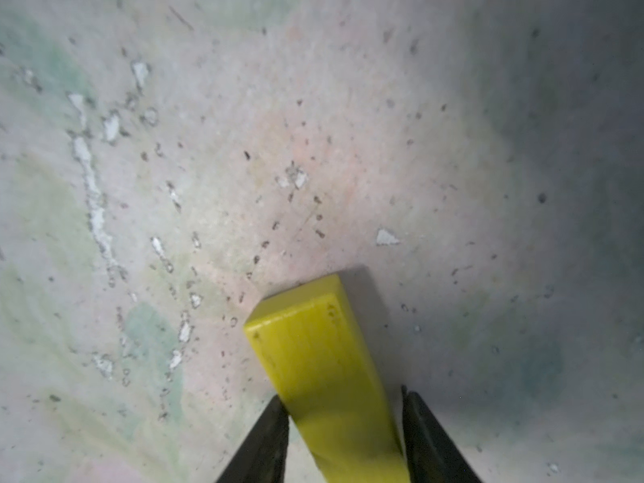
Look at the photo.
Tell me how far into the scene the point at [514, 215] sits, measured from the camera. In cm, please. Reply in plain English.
It's 7.5 centimeters away.

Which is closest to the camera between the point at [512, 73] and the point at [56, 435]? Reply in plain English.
I'd say the point at [512, 73].

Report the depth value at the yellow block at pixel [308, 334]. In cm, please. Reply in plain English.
Looks like 7.6 centimeters.

